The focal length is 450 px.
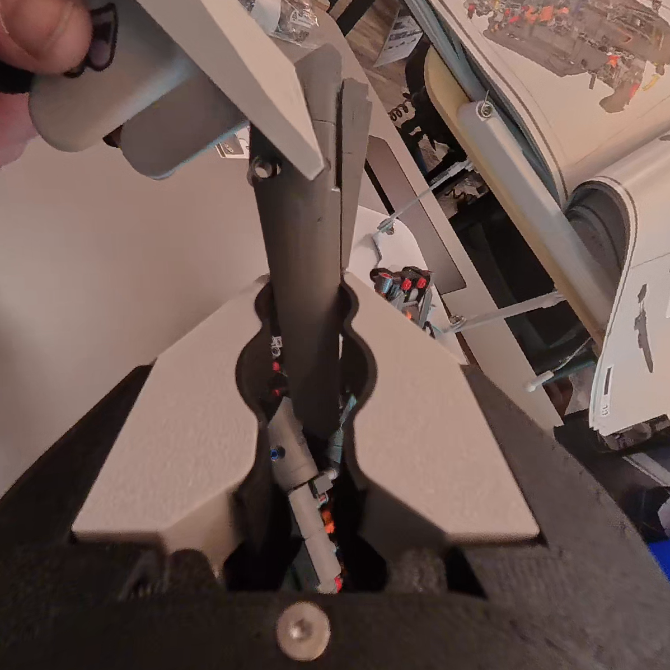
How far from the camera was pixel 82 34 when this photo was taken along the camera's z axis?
100 millimetres

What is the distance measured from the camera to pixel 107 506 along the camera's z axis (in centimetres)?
6.5

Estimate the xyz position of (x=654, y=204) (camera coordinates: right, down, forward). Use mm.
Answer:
(207, -87, 308)

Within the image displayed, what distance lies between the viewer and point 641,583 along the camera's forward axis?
2.44 inches

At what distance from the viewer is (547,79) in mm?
336

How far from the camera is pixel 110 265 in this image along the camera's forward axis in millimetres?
268

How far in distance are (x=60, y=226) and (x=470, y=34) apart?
12.46 inches

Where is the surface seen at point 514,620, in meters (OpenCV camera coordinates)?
(0.020, 0.032, 0.053)

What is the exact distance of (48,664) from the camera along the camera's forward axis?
46 millimetres

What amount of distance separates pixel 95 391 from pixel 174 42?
18.7cm

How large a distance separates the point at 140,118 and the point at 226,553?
0.460ft

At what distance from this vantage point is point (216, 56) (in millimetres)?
97

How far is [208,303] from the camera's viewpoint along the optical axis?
31.0cm

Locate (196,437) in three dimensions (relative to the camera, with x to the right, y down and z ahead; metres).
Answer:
(-0.024, 0.017, 0.077)

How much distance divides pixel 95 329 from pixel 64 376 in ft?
0.108

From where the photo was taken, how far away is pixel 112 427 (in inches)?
3.04
